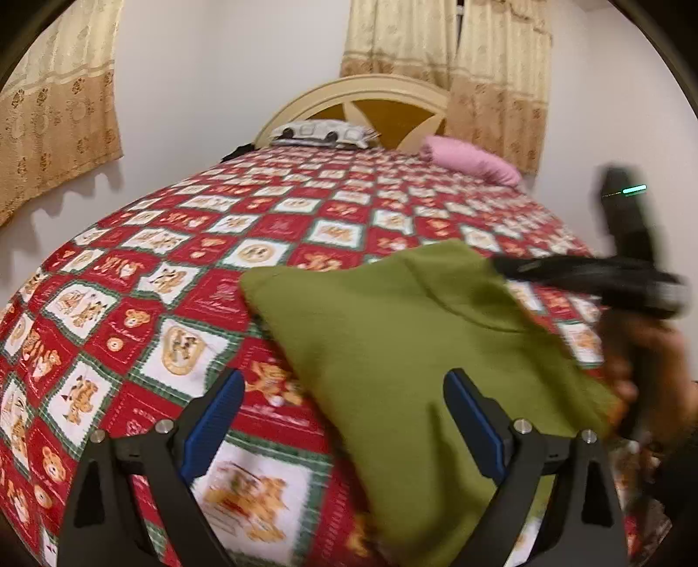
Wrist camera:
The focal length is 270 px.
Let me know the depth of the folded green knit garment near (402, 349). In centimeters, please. 16.8 centimeters
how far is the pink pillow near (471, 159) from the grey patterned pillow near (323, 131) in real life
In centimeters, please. 82.8 centimeters
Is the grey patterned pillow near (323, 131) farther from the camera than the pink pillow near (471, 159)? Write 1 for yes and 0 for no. 1
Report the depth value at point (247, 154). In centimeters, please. 115.3 centimeters
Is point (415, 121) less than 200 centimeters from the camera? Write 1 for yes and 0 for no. 1
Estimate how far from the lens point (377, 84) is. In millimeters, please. 1332 millimeters
